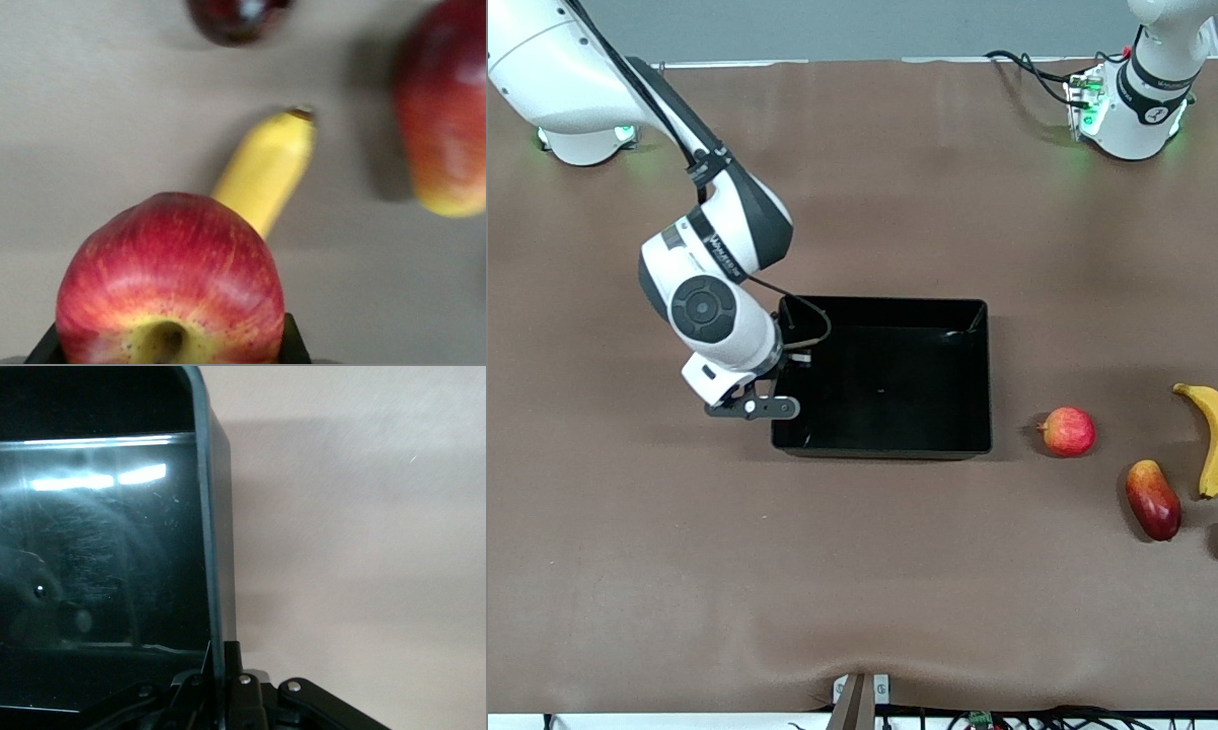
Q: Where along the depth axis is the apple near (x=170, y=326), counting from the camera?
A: 13.0 cm
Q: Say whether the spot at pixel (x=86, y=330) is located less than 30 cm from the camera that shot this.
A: yes
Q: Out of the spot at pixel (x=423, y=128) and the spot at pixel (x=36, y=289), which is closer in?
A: the spot at pixel (x=423, y=128)
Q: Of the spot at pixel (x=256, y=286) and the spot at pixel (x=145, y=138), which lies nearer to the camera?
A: the spot at pixel (x=256, y=286)
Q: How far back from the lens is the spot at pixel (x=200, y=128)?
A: 27.3 cm
